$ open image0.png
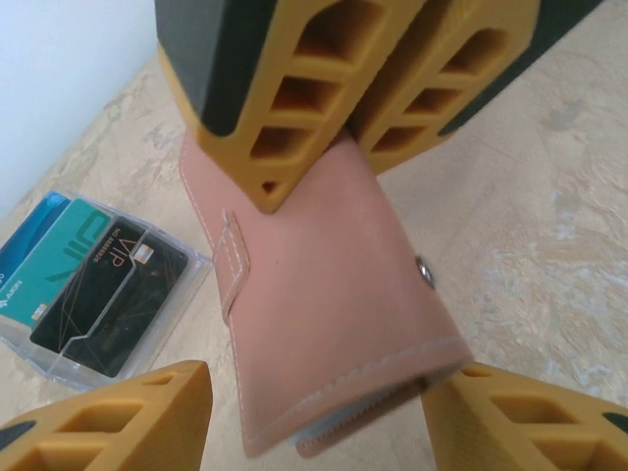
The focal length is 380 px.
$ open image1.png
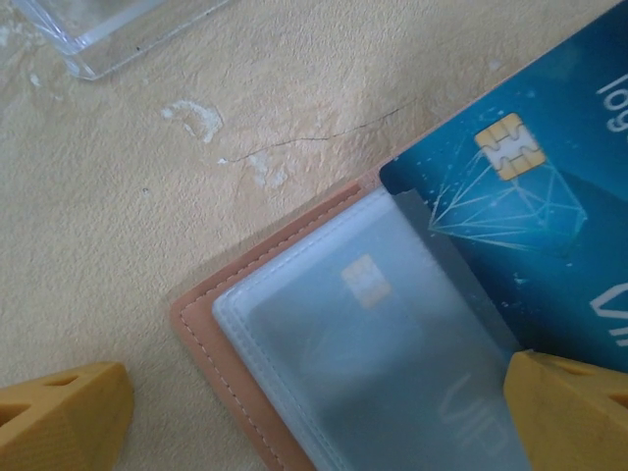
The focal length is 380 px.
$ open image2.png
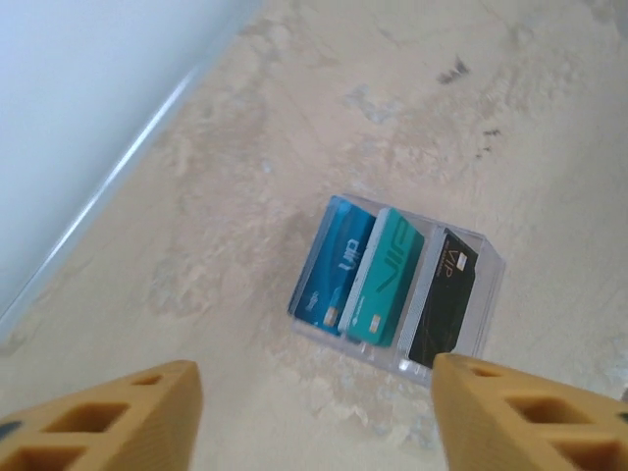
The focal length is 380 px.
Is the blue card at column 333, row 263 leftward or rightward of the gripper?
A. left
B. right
B
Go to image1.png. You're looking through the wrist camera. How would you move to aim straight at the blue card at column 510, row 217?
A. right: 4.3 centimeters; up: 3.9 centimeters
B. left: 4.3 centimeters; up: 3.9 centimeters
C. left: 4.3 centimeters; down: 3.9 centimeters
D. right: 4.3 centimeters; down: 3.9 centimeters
A
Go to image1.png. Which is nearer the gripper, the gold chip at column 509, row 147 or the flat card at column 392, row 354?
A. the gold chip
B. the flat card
B
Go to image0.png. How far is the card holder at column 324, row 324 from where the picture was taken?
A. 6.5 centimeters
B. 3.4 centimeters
A
